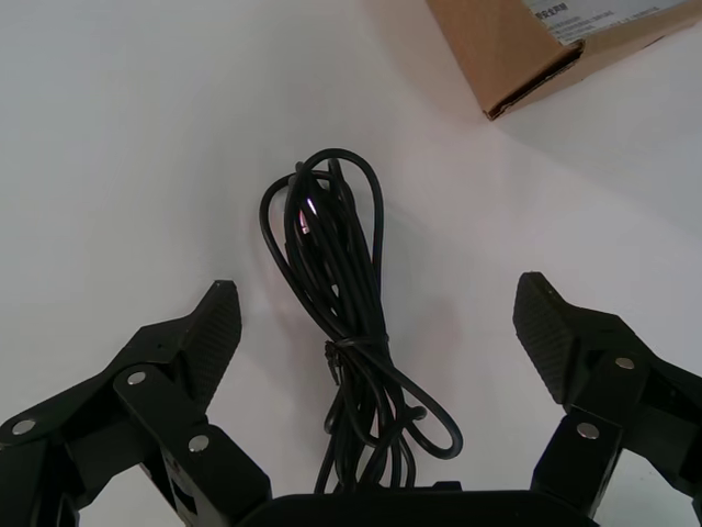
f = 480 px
Question: Which of these two is further from the camera: point x=188, y=42, point x=606, y=97?
[A] point x=606, y=97
[B] point x=188, y=42
Answer: [A] point x=606, y=97

Question: What distance is point x=279, y=149 from the camera at?
[A] 13.7 inches
[B] 6.5 inches
[C] 1.5 inches
[D] 3.1 inches
Answer: [B] 6.5 inches

Question: Give me the direct distance from point x=188, y=42 to point x=606, y=97.
[A] 7.3 inches
[B] 3.9 inches
[C] 2.0 inches
Answer: [A] 7.3 inches

Question: What distance separates point x=146, y=83 from the camera?
[A] 12.2 inches
[B] 6.1 inches
Answer: [B] 6.1 inches

Question: Work out how far point x=416, y=258 is from the camera's viewpoint.
[A] 33.6 inches
[B] 7.0 inches
[C] 3.2 inches
[D] 15.4 inches
Answer: [B] 7.0 inches

